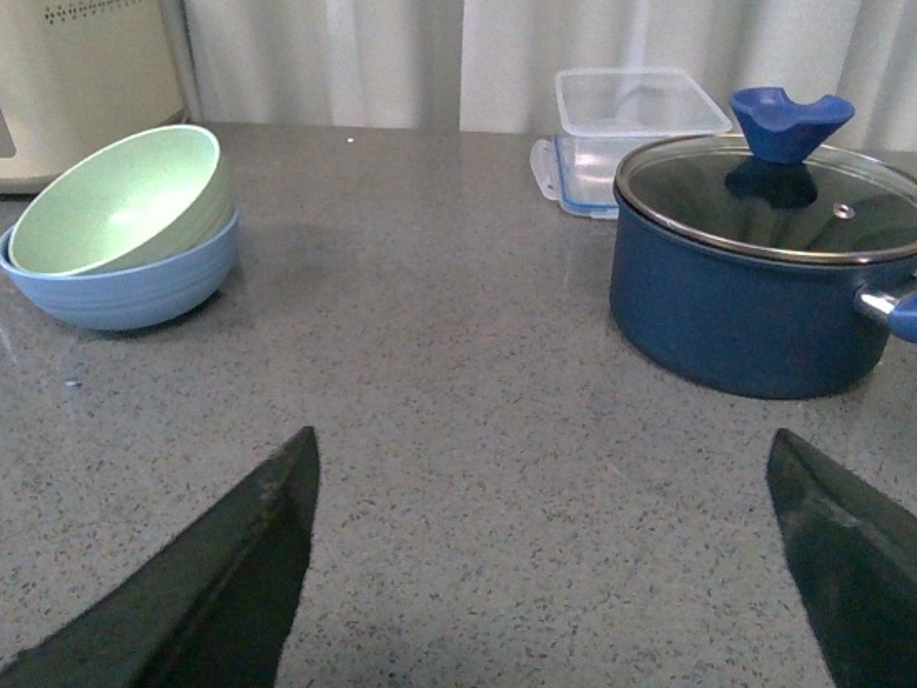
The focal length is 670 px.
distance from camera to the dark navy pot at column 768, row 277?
303 millimetres.
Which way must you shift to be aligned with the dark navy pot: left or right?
Right.
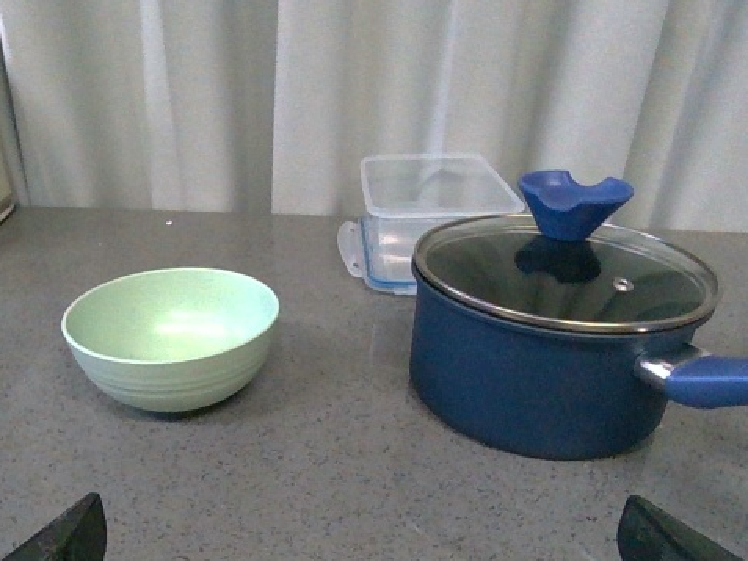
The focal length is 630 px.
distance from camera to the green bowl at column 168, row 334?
444 millimetres.
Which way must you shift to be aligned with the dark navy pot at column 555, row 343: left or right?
Right.
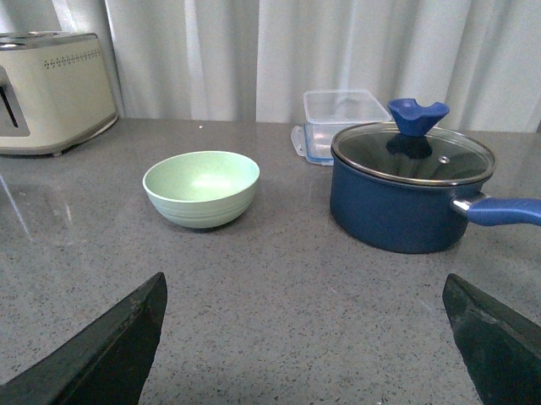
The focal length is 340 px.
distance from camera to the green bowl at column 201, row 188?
445 millimetres.
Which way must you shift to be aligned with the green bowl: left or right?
Left.
